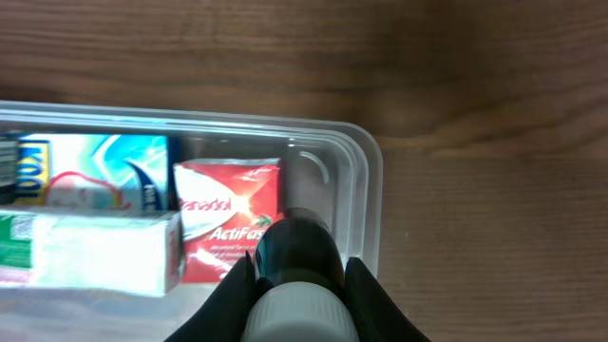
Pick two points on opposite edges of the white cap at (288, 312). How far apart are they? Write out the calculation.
Actual size ~ 2.2 cm
Endpoints: (251, 312), (348, 312)
Size in the image = 348 - 251 = 97 px
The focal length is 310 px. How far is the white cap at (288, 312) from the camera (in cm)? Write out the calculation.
Depth = focal length * actual size / size in the image = 310 * 2.2 / 97 = 7.0 cm
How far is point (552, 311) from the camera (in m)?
0.246
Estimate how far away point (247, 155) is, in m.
0.246
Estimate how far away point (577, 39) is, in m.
0.233
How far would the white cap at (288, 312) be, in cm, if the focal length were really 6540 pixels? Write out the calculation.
Depth = focal length * actual size / size in the image = 6540 * 2.2 / 97 = 148.3 cm
